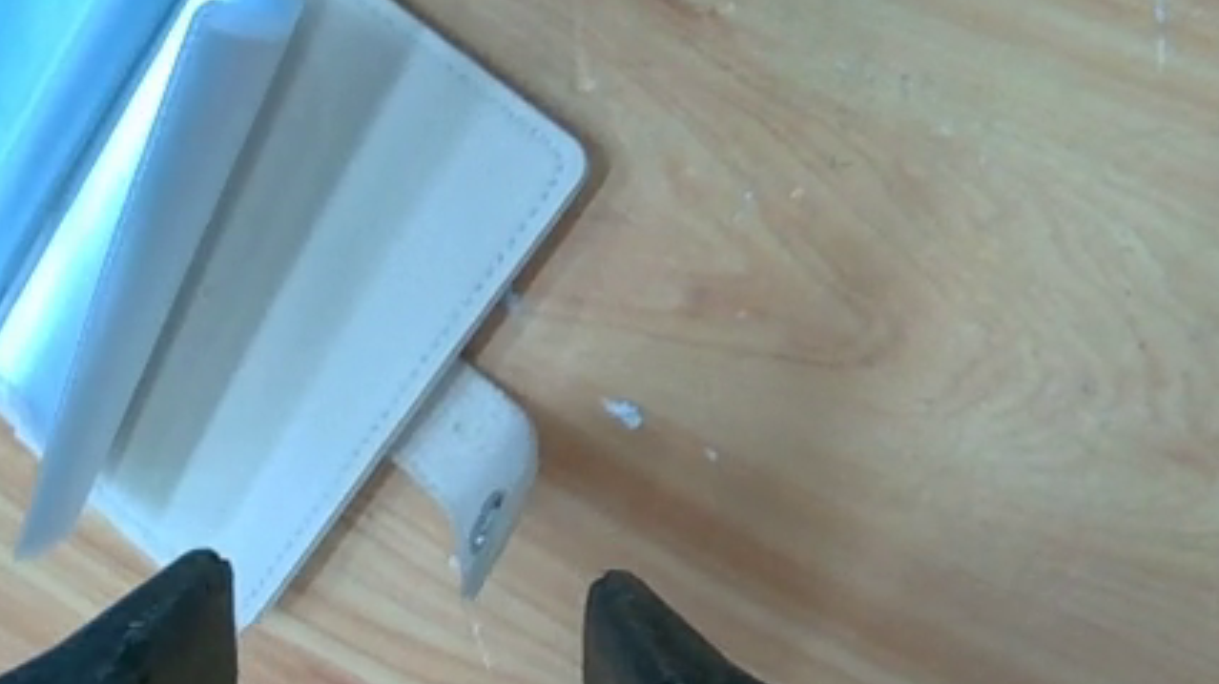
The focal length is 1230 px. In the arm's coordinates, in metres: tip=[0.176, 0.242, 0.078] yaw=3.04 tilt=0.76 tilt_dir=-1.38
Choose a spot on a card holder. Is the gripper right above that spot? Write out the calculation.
Card holder: pixel (370, 181)
Spot straight below the gripper: (521, 485)
Offset right in the image ≈ -0.025 m
Offset up in the image ≈ 0.051 m
Image right, in the arm's axes = (cos(yaw), sin(yaw)) = (cos(3.04), sin(3.04)) = (-0.995, 0.101)
Image up, in the arm's axes = (-sin(yaw), cos(yaw)) = (-0.101, -0.995)
Move = offset right × image right + offset up × image up = -0.025 × (-0.995, 0.101) + 0.051 × (-0.101, -0.995) = (0.020, -0.053) m
Target = tip + move = (0.176, 0.242) + (0.020, -0.053) = (0.196, 0.189) m
Distance to move = √(0.020² + (-0.053)²) = 0.057 m
Lined up (within 0.02 m)? 0.057 ≥ 0.02, so no
